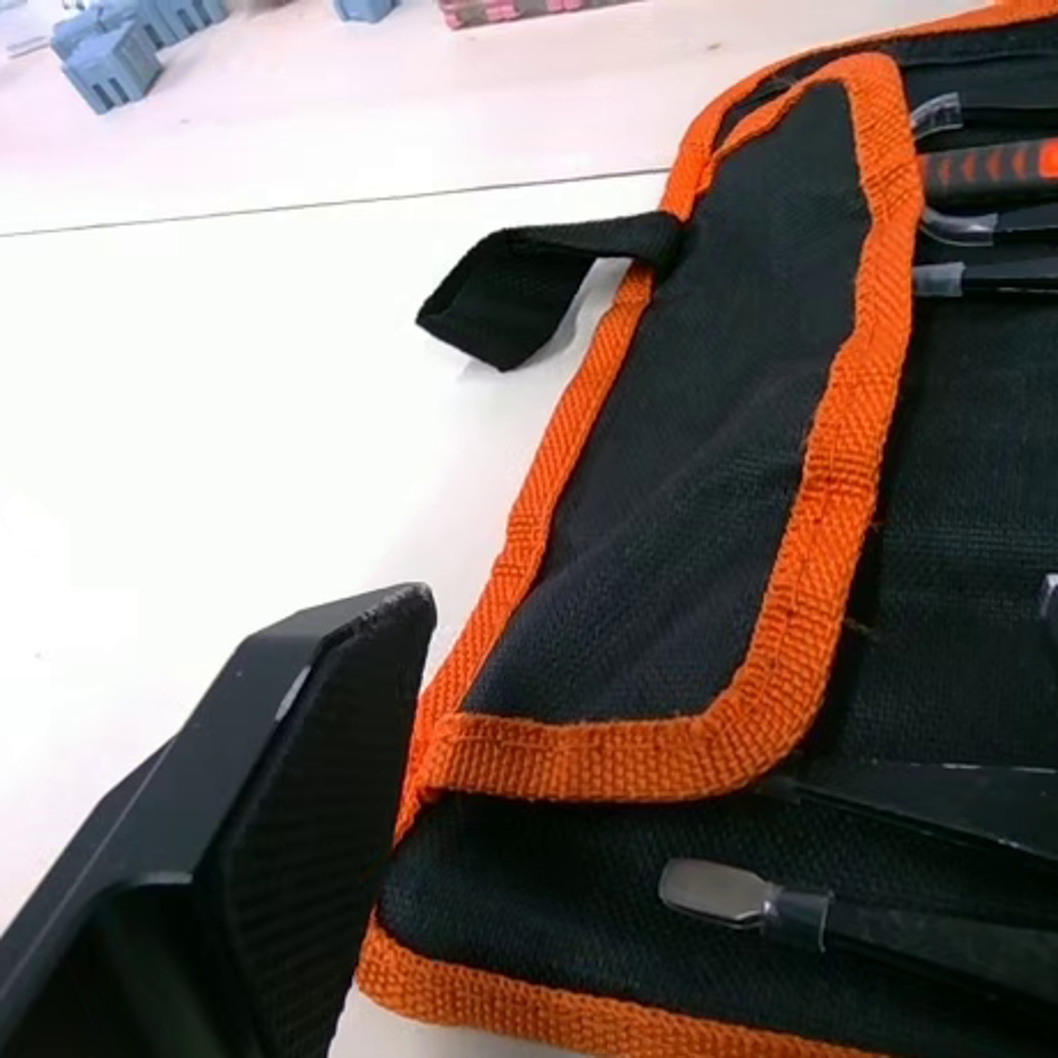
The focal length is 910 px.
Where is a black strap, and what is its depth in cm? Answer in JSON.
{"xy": [497, 309], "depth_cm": 17.5}
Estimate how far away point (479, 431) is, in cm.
16.3
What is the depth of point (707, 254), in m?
0.17
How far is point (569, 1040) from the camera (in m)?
0.09
